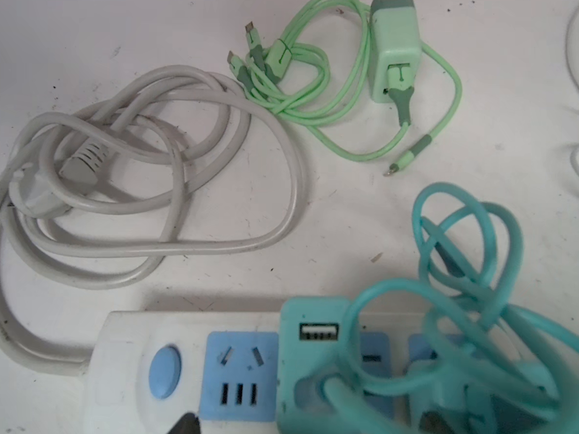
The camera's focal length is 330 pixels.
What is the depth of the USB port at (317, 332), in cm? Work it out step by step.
Real size ≈ 1.2 cm
Endpoints: (299, 332), (338, 332)
Apparent size = 338 - 299 = 39 px
Distance from the camera = focal length × real size / apparent size = 330 × 1.2 / 39 = 10.2 cm
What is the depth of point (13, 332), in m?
0.18
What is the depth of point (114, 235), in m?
0.20
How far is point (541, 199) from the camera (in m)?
0.20
